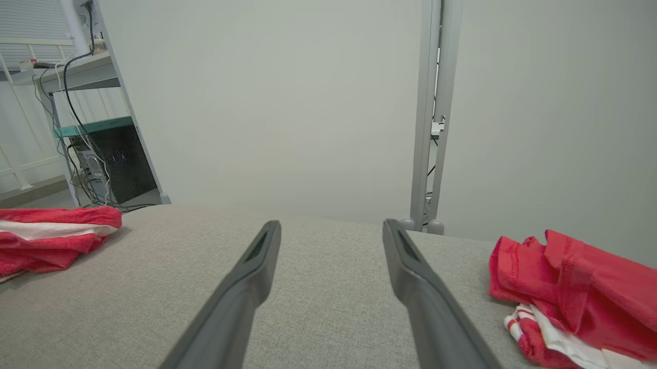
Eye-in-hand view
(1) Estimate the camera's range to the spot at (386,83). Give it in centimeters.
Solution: 55.0 cm.
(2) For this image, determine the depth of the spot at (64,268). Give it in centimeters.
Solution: 36.6 cm.
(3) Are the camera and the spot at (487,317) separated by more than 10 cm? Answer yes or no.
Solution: Yes.
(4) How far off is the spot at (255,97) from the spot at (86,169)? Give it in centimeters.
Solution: 113.0 cm.
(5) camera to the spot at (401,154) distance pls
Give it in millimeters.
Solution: 592 mm.
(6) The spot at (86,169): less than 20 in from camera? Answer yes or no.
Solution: No.
